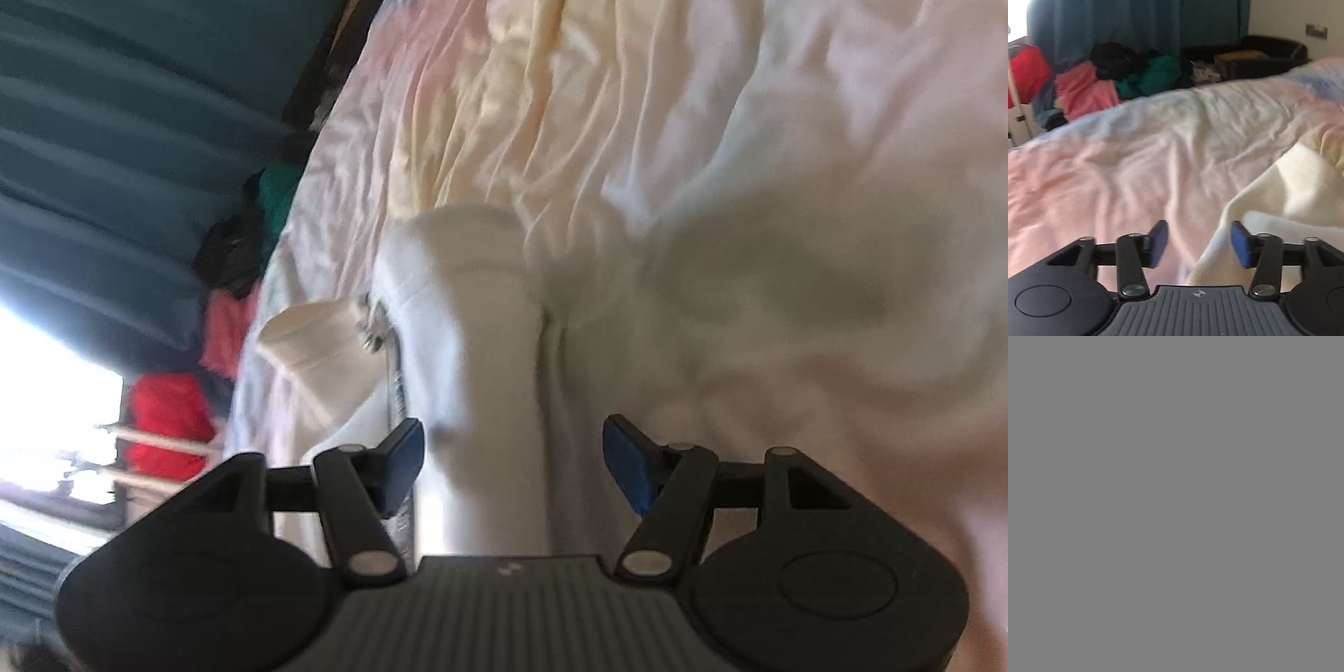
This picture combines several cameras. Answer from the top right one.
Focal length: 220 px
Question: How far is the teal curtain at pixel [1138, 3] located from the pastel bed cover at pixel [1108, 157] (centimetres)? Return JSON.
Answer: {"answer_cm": 132.9}

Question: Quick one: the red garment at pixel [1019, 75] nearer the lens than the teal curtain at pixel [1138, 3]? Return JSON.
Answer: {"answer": true}

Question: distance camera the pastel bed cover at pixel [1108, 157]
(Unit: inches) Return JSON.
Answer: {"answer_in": 12.7}

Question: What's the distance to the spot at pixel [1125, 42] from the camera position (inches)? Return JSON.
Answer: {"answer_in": 49.5}

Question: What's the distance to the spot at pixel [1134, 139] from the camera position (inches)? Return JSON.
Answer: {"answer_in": 14.0}

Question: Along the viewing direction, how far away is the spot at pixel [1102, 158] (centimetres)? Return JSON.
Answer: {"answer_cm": 32.2}

